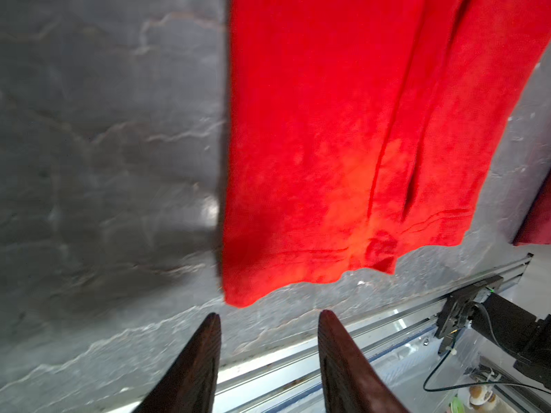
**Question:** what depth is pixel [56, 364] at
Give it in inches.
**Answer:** About 3.7 inches.

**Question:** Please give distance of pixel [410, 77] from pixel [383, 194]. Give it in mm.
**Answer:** Straight line: 64 millimeters.

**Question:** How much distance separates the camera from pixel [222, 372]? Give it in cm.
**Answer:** Around 14.7 centimeters.

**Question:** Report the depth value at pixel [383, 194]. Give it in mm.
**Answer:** It's roughly 152 millimeters from the lens.

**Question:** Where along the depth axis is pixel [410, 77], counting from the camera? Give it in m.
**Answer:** 0.125 meters from the camera.

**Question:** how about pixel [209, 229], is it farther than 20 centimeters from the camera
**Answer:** No.

